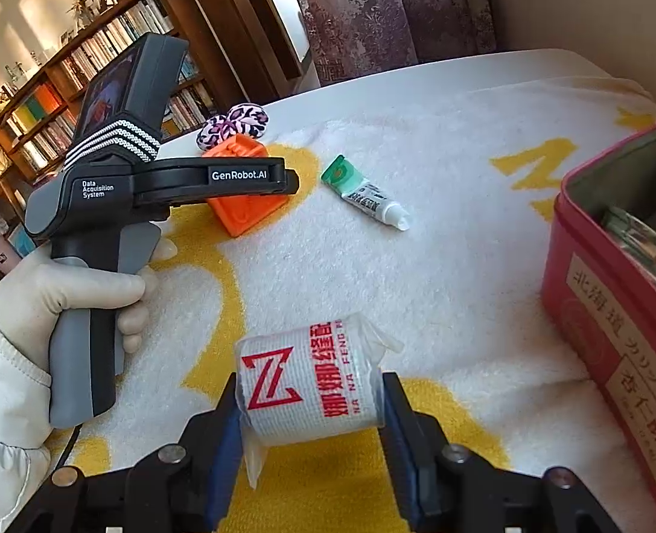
[request] Determine the distance from the surface at (126,440) to the surface at (174,198). In millimeters, please. A rough figure will do. Digits only.
[reply] 136
[request] Distance between the surface at (471,112) and the surface at (107,229) please
In millimeters, please. A rough figure will do. Digits only.
[reply] 297
[request] Estimate the distance from the camera to the surface at (107,229). In millimeters, please. A rough figure will do. Digits only.
[reply] 166
[request] From where this photo was taken, how far away is the surface at (126,440) in millimeters? A rough figure will do. Digits only.
[reply] 170
[request] What's the camera depth reading for the surface at (174,198) in millimeters? A rough figure will do. Digits only.
[reply] 169
[request] How far back from the surface at (471,112) is the surface at (72,34) along the optical axis in millimeters? A rough figure will do. Digits only.
[reply] 1015
[request] Please estimate how far the surface at (72,34) lies from the surface at (438,483). In millimeters, please. A rough figure will do. Digits only.
[reply] 2227
